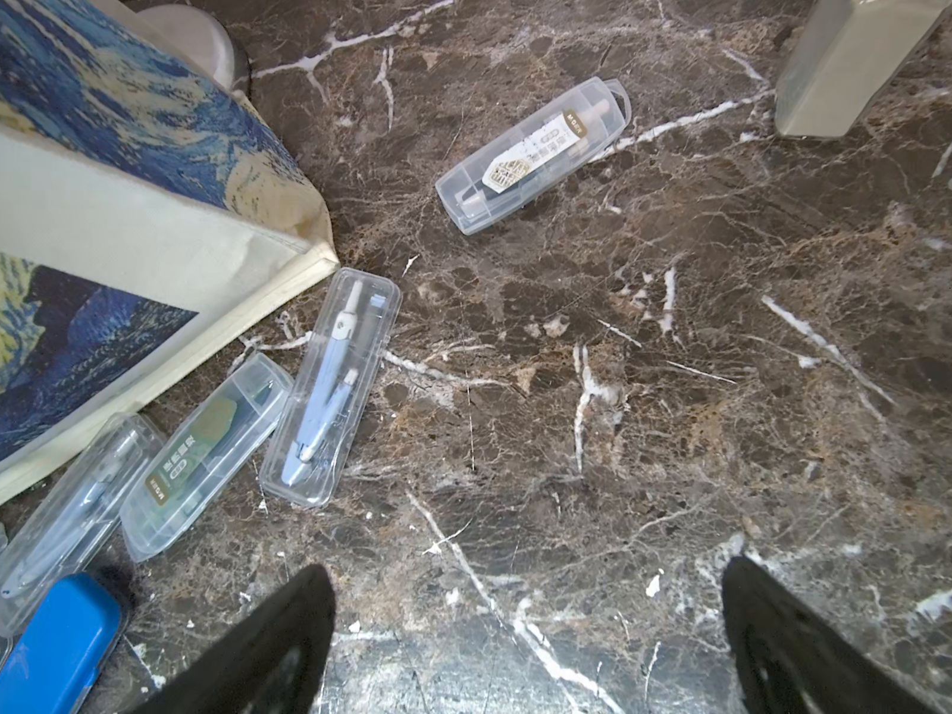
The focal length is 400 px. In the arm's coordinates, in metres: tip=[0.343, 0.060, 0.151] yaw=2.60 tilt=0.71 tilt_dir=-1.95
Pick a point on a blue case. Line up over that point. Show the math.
Blue case: pixel (60, 645)
Spot straight below the gripper: (561, 510)
Gap right in the image ≈ -0.303 m
Gap up in the image ≈ -0.077 m
Image right, in the arm's axes = (cos(yaw), sin(yaw)) = (cos(2.60), sin(2.60)) = (-0.857, 0.516)
Image up, in the arm's axes = (-sin(yaw), cos(yaw)) = (-0.516, -0.857)
Move = gap right × image right + gap up × image up = -0.303 × (-0.857, 0.516) + (-0.077) × (-0.516, -0.857) = (0.299, -0.090) m
Target = tip + move = (0.343, 0.060) + (0.299, -0.090) = (0.642, -0.030) m
Length of the move = √(0.299² + (-0.090)²) = 0.312 m
Lined up to begin with (within 0.02 m)? 0.312 ≥ 0.02, so no
